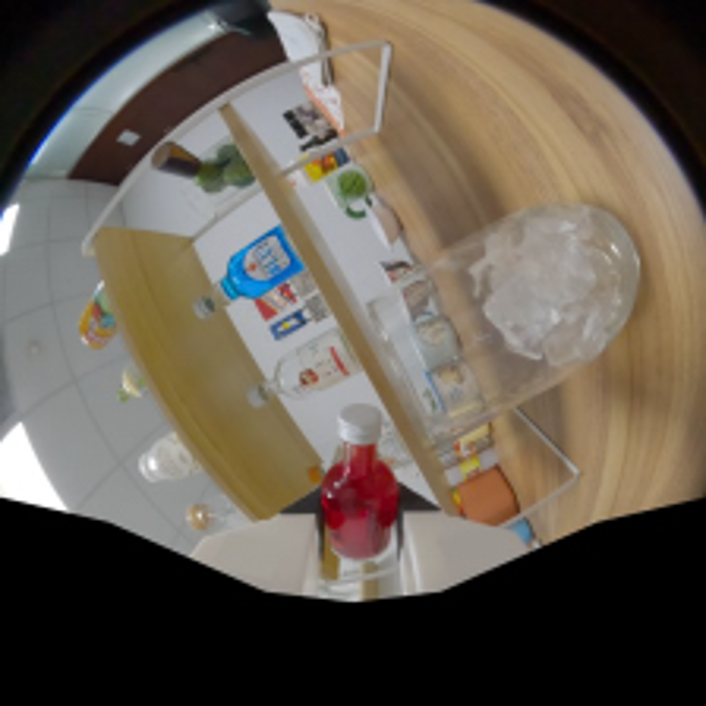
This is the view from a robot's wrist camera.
How much distance separates the camera from the two-level wooden shelf at pixel (174,338)? 234 mm.
Point (332,445) or point (483,304): which one is farther away from the camera? Point (332,445).
Need depth of the red label at pixel (316,367) from the camera. 192 mm.
Point (341,379) or point (486,335): which one is nearer the camera? Point (486,335).
From where the camera is, is point (392,345) the more distant one compared to point (171,512)? (Y/N) N.
What is the distance between the camera and point (253,534)? 75 mm.
